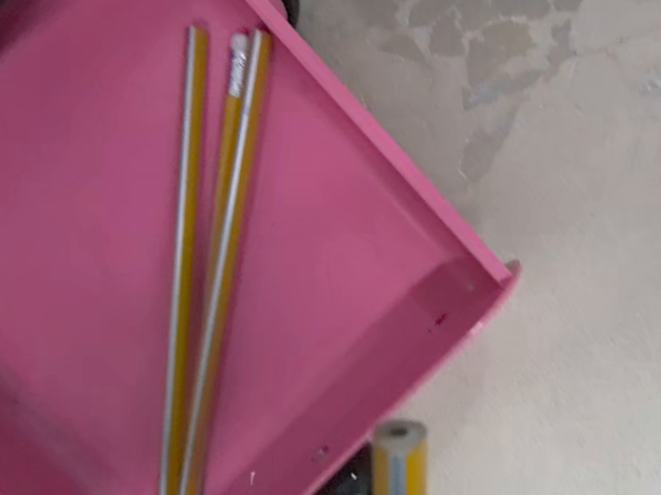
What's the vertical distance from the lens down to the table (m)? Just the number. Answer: 0.250
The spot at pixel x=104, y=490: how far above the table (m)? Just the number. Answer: 0.049
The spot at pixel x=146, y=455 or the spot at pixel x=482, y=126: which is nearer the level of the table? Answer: spot at pixel x=482, y=126
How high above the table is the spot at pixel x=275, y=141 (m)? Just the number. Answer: 0.055
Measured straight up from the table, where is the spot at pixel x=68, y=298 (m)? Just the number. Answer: 0.061
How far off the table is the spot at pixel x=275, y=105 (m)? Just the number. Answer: 0.058
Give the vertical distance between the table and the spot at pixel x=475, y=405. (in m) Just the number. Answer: 0.000
